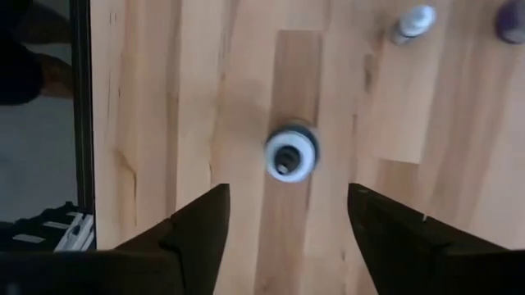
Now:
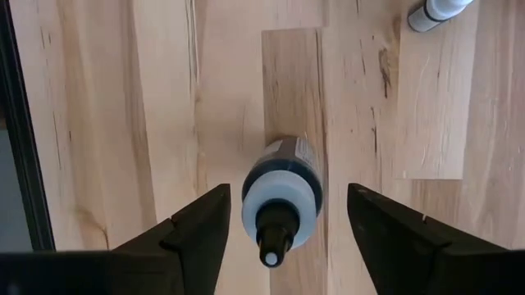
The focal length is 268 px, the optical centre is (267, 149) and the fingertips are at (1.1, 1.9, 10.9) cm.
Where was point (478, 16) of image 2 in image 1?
[444, 39]
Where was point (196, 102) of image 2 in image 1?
[221, 79]
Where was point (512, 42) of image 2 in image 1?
[467, 61]
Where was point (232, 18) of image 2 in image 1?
[257, 17]
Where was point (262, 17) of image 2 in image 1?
[280, 18]
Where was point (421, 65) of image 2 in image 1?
[396, 70]
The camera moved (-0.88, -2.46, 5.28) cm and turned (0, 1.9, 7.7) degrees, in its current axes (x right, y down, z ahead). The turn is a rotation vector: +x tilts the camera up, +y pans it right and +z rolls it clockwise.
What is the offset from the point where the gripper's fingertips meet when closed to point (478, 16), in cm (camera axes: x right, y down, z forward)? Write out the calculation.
Same point in image 1: (444, 39)
Lens distortion: small
With the camera's turn undone = (444, 39) rotated by (0, -1.9, -7.7) degrees = (416, 20)
Parallax in x = 416 - 478 = -62 px
Pixels from centre = 416 - 267 = 149 px
Depth = (focal length × move right - pixels from centre × move ahead) / parallax = (268 × (-0.88) - 149 × 5.28) / (-62) = (-235.84 - 786.72) / (-62) = -1022.56 / (-62) = 16.5 cm
Right of the camera ≈ 13.1 cm
Down from the camera ≈ -8.3 cm
From the fingertips = (right, down, depth) - fingertips = (13.1, -8.3, 16.5) - (1.1, 1.9, 10.9) = (12.0, -10.2, 5.6) cm
Would the fingertips close on that exact spot? no
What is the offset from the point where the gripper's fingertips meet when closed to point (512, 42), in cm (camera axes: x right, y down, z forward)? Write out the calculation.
Same point in image 1: (467, 61)
Lens distortion: small
With the camera's turn undone = (467, 61) rotated by (0, -1.9, -7.7) degrees = (440, 38)
Parallax in x = 440 - 512 = -72 px
Pixels from centre = 440 - 267 = 173 px
Depth = (focal length × move right - pixels from centre × move ahead) / parallax = (268 × (-0.88) - 173 × 5.28) / (-72) = (-235.84 - 913.44) / (-72) = -1149.28 / (-72) = 16.0 cm
Right of the camera = (x - centre x) × depth / focal length = (512 - 267) × 16.0 / 268 = 14.6 cm
Down from the camera = (y - centre y) × depth / focal length = (42 - 149) × 16.0 / 268 = -6.4 cm
From the fingertips = (right, down, depth) - fingertips = (14.6, -6.4, 16.0) - (1.1, 1.9, 10.9) = (13.5, -8.3, 5.1) cm
Would the fingertips close on that exact spot? no
